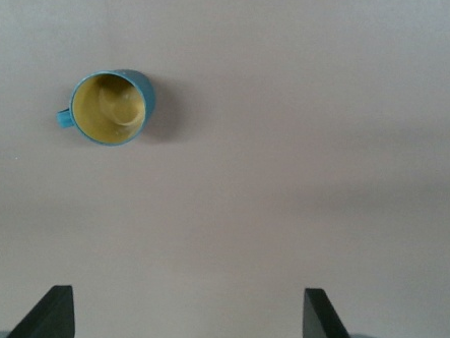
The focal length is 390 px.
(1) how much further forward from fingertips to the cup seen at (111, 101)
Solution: 36.5 cm
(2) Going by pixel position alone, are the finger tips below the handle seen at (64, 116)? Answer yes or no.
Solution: Yes
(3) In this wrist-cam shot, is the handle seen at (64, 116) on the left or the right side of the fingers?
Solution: Left
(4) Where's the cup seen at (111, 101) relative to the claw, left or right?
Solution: Left
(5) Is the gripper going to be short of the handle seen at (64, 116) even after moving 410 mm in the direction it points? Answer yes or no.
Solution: No
